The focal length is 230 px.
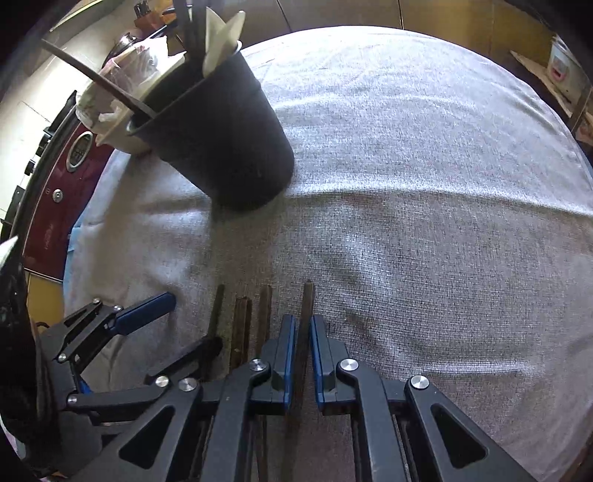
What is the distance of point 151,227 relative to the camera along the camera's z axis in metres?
0.200

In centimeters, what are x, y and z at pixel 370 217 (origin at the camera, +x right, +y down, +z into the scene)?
(4.3, -2.7, 13.6)

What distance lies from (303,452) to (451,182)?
0.672 feet

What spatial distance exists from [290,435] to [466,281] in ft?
0.469

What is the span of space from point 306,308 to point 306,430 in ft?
0.258

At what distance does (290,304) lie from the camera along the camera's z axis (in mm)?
136

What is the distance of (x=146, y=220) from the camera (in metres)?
0.207

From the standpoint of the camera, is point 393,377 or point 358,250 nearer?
point 393,377

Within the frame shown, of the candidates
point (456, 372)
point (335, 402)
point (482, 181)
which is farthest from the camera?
point (482, 181)

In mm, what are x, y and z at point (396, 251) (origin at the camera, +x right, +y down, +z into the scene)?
(57, -6, 126)

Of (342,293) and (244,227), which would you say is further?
(244,227)

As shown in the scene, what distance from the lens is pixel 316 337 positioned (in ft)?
0.331

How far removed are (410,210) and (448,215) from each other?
0.087 ft

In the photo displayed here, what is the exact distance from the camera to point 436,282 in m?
0.114

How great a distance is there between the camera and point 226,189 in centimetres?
13.6

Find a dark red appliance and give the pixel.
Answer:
(70, 185)

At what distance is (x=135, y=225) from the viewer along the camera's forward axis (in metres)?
0.213

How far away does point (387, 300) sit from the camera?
12.0 centimetres
